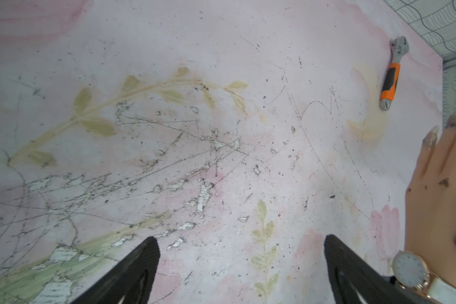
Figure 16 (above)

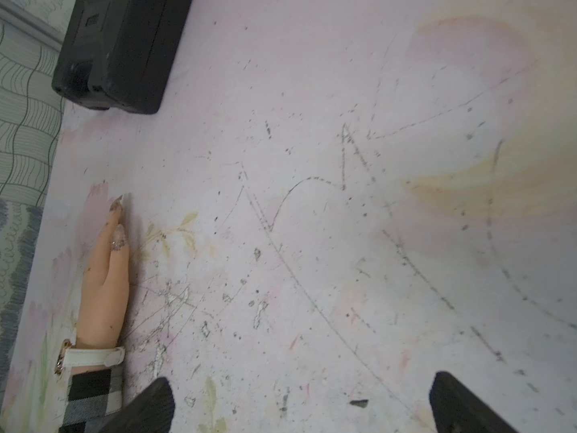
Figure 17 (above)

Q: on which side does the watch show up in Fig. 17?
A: Left
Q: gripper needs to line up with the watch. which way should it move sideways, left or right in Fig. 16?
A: Right
